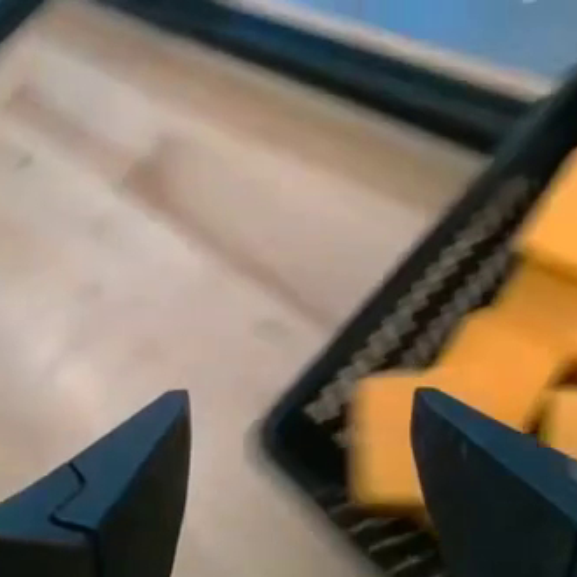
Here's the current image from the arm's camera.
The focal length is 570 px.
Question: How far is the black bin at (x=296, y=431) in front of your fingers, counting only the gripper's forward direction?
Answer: About 0.040 metres.

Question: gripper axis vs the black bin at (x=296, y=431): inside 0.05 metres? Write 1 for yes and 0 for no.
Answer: 1

